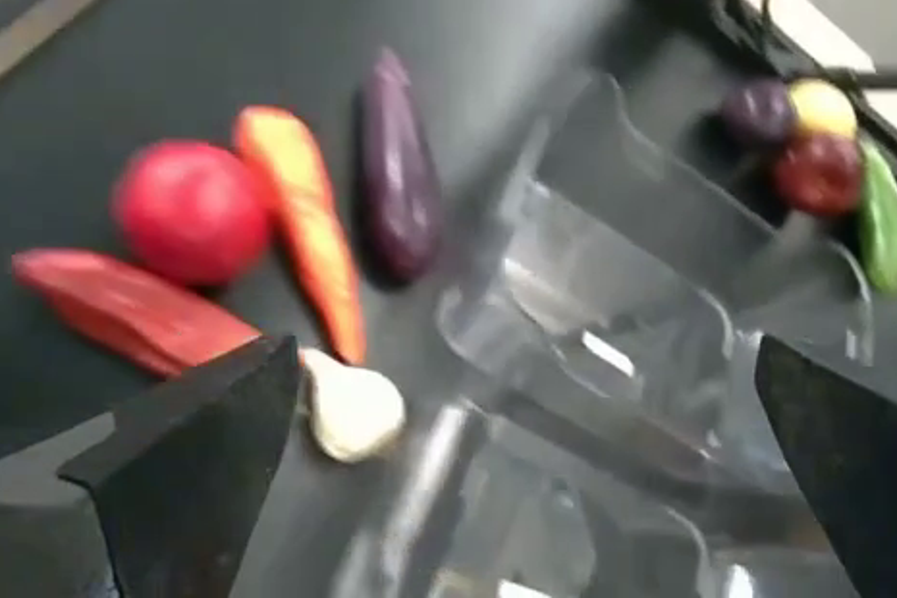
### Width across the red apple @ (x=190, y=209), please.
2.5 in.

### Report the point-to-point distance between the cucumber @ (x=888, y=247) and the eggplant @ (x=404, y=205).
19.0 in.

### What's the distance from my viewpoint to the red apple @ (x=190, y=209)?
11.3 in.

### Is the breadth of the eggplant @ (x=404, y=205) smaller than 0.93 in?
No.

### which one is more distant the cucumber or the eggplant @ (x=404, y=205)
The cucumber.

